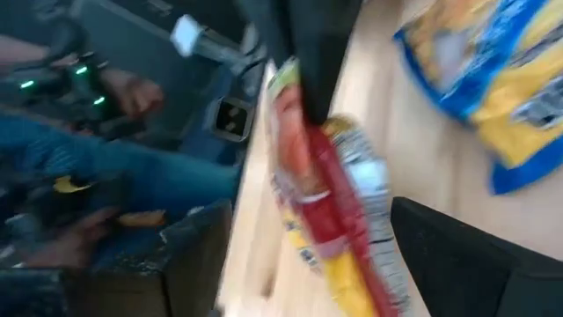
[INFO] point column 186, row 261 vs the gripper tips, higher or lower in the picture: Lower
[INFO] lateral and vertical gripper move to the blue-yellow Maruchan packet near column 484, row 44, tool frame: Right by 0.090 m, up by 0.061 m
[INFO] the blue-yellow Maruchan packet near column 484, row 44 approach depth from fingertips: 0.056 m
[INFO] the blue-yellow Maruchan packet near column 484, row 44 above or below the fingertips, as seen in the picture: Above
